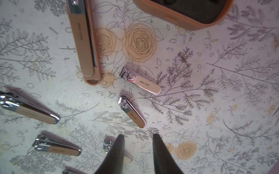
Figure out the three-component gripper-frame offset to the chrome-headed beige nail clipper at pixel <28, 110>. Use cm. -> 12.4cm to the left, 1.5cm up, 2.3cm forward
